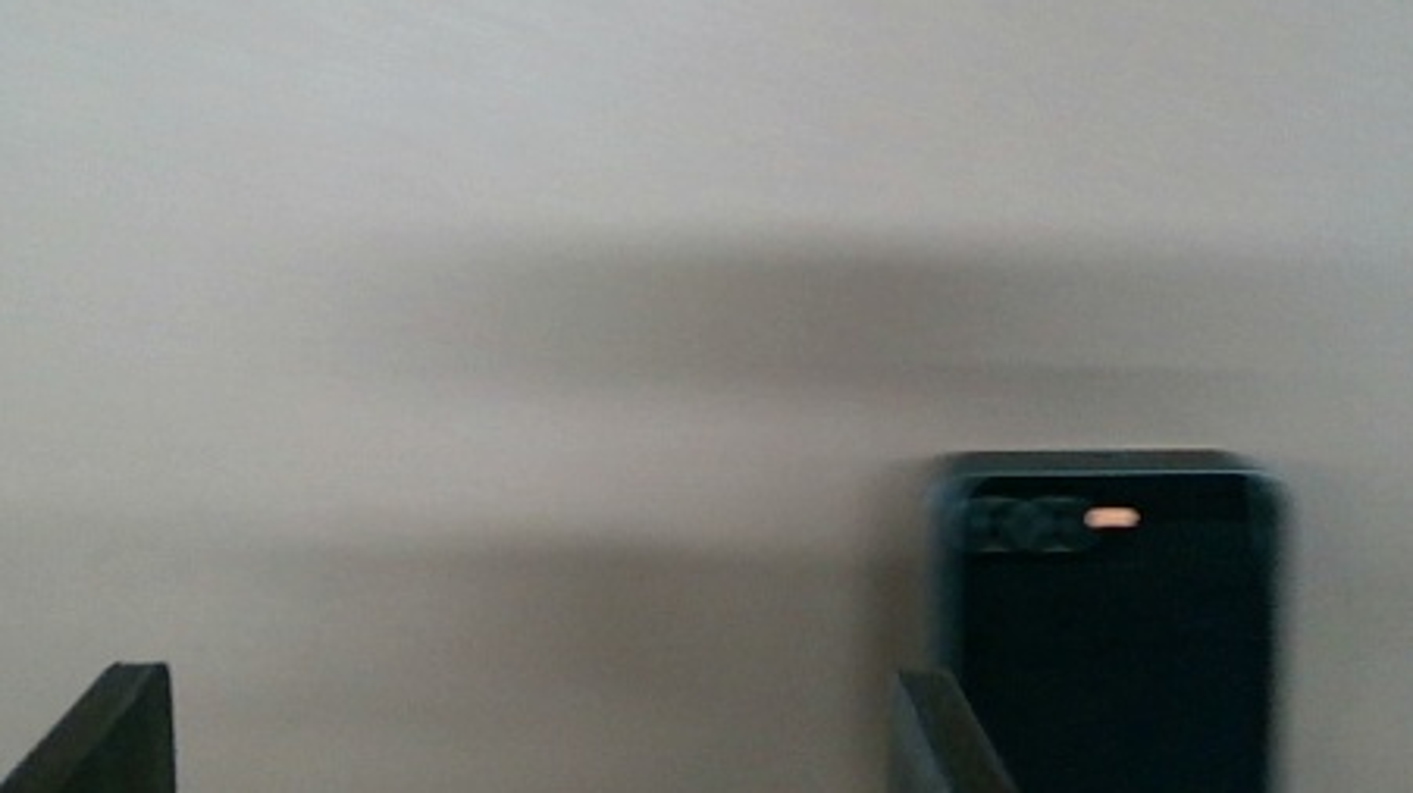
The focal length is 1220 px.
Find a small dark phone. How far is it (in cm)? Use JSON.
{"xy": [1107, 581], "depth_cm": 24.3}
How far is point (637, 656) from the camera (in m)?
0.270
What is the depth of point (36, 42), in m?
0.261
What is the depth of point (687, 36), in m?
0.256
